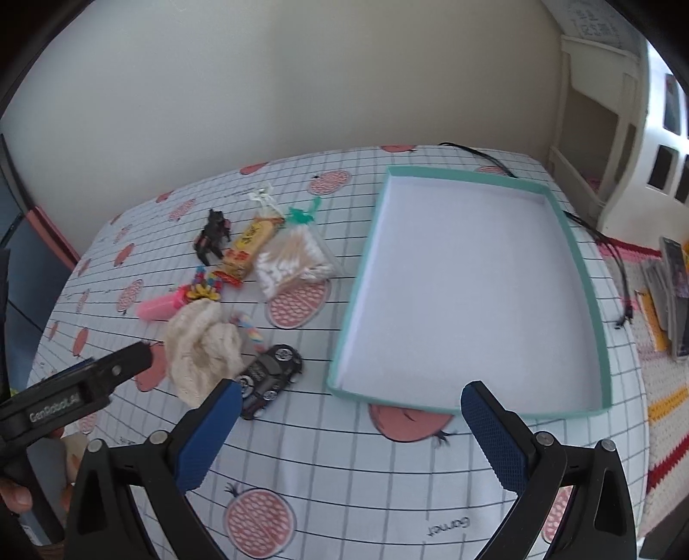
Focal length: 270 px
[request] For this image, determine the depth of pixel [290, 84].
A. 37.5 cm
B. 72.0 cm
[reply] A. 37.5 cm
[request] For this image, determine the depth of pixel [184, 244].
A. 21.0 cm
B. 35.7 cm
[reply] B. 35.7 cm
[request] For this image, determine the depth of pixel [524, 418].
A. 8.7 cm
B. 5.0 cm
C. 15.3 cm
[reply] C. 15.3 cm
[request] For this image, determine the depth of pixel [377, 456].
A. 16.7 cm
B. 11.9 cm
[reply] A. 16.7 cm
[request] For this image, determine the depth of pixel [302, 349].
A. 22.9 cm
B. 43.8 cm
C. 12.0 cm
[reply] A. 22.9 cm
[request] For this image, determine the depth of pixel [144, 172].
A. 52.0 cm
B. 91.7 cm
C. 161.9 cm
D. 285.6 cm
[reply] A. 52.0 cm
